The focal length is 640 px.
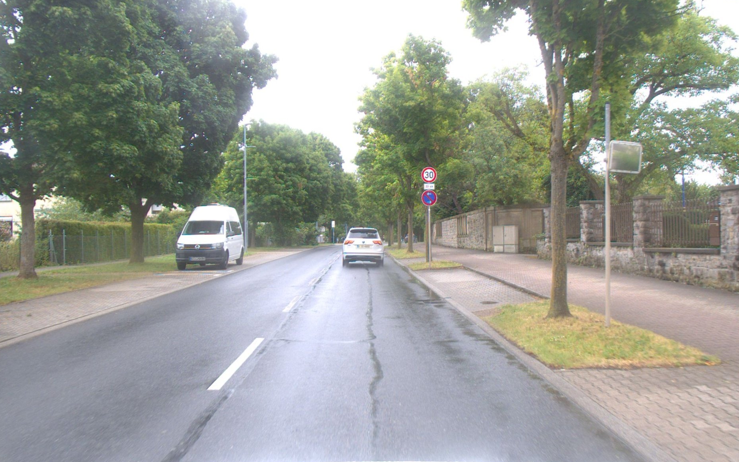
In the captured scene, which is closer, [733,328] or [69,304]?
[733,328]

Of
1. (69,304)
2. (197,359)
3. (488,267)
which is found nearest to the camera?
(197,359)

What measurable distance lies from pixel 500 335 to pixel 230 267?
17679mm

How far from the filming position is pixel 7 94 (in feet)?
55.9

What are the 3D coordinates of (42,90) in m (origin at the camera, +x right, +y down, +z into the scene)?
(-8.17, -3.33, 16.00)

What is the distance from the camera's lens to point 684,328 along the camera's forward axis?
29.1 feet

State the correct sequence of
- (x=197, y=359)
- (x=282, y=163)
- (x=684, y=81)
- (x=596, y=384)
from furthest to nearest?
1. (x=282, y=163)
2. (x=684, y=81)
3. (x=197, y=359)
4. (x=596, y=384)

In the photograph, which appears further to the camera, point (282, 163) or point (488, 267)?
point (282, 163)

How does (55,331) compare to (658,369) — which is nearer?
(658,369)

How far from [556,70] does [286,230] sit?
176 feet

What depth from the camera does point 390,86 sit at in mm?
23960

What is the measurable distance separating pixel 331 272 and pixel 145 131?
8089 mm

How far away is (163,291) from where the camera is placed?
15520mm

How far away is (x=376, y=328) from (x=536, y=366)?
339cm

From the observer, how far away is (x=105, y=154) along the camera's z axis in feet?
56.3

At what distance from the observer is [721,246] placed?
523 inches

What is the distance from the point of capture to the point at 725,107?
2504cm

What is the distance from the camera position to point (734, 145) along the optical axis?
2272cm

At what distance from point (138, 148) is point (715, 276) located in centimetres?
1533

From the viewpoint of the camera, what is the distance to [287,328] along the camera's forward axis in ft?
33.0

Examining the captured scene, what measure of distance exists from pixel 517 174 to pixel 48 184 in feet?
80.5

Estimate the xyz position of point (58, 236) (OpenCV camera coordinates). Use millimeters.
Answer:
(-14143, 261, 29156)

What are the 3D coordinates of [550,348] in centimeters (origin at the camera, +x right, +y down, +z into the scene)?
(221, 137, 779)
